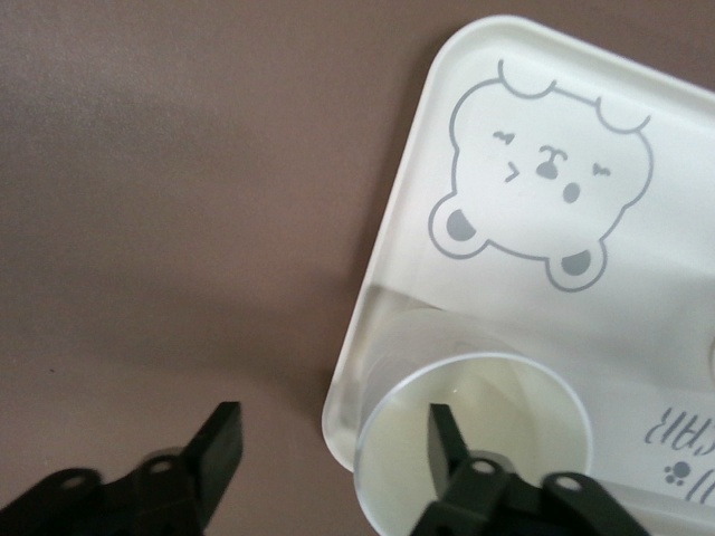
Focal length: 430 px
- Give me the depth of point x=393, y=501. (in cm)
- 14.4 centimeters
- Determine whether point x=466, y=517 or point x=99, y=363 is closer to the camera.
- point x=466, y=517
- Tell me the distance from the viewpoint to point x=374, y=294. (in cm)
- 20.6 centimeters
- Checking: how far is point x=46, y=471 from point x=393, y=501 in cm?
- 18.3 centimeters
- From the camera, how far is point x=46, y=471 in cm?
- 21.4 centimeters
